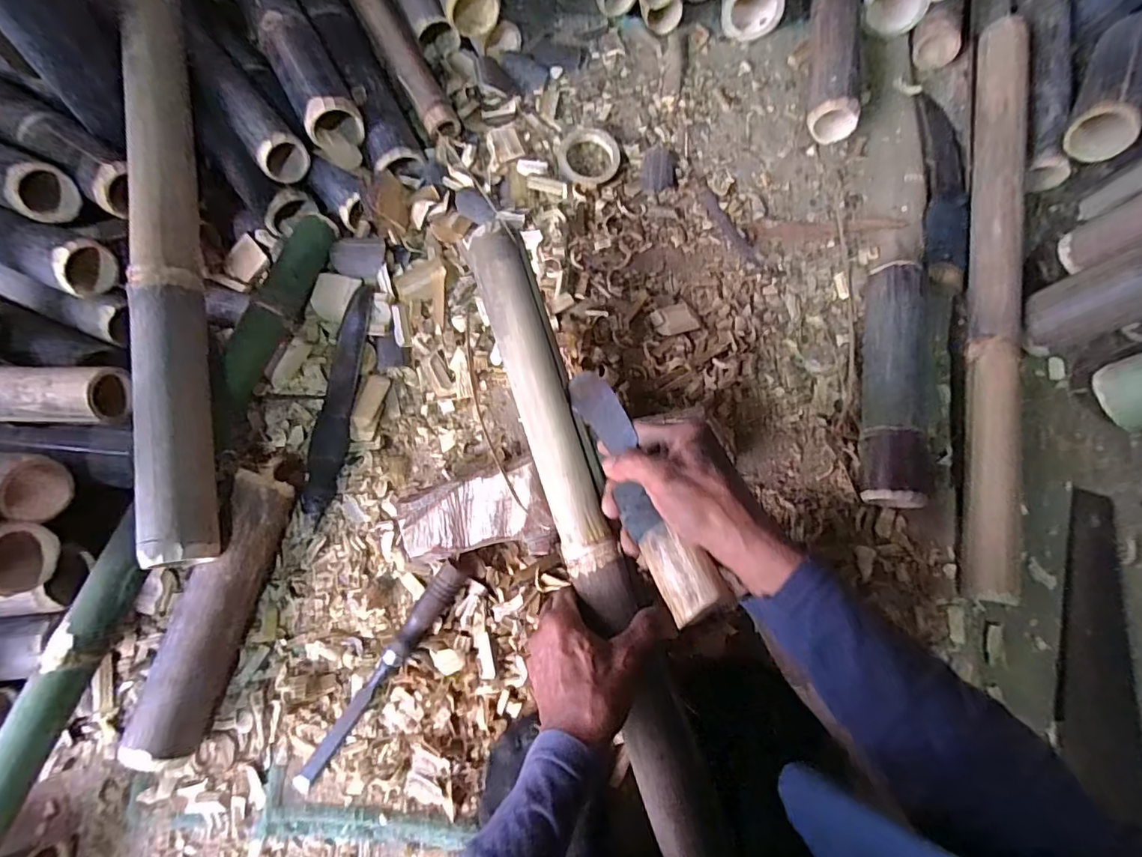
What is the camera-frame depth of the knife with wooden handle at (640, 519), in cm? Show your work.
Opposite edges: (570, 379), (708, 616)
Physical size across the line of sight ≈ 21.3 cm
Apparent size = √((708 - 570)² + (616 - 379)²) = 274 px
Focal length ≈ 530 px
Depth = focal length · physical size / apparent size = 530 · 21.3 / 274 = 41.2 cm
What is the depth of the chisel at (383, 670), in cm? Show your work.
Opposite edges: (466, 557), (301, 793)
Physical size across the line of sight ≈ 27.0 cm
Apparent size = √((466 - 301)² + (793 - 557)²) = 288 px
Depth = focal length · physical size / apparent size = 530 · 27.0 / 288 = 49.7 cm
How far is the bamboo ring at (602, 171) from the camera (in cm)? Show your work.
Opposite edges: (556, 157), (621, 157)
Physical size across the line of sight ≈ 8.2 cm
Apparent size = 621 - 556 = 65 px
Depth = focal length · physical size / apparent size = 530 · 8.2 / 65 = 66.9 cm
